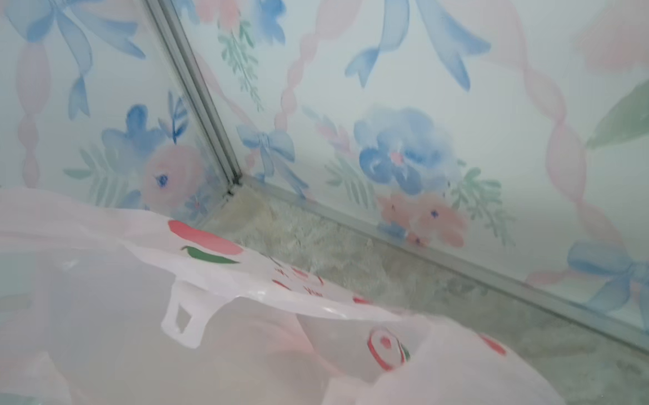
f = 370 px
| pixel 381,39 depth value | 46 centimeters |
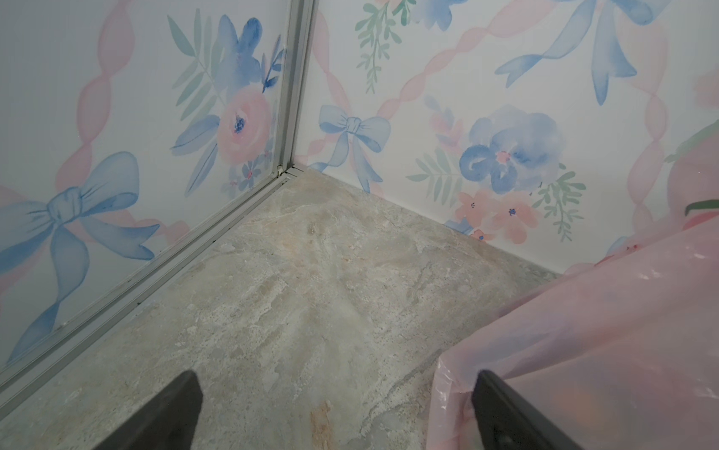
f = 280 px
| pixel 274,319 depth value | 29 centimeters |
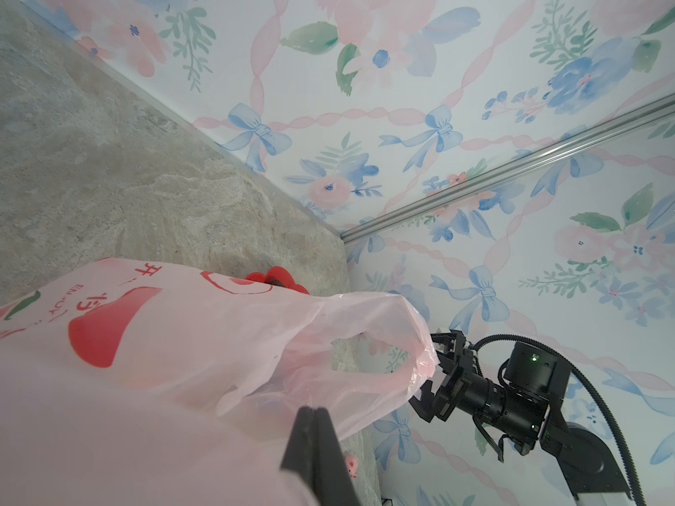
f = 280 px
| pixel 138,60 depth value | 42 centimeters |
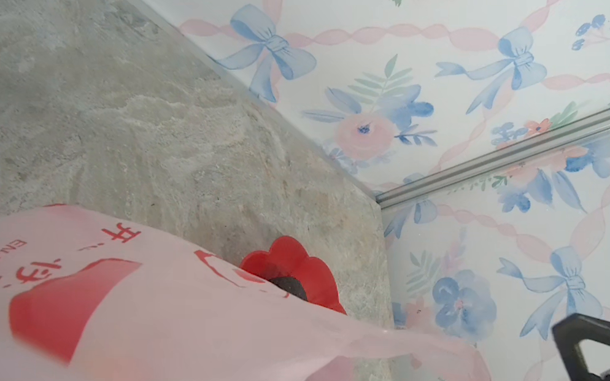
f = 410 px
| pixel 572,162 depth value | 81 centimeters |
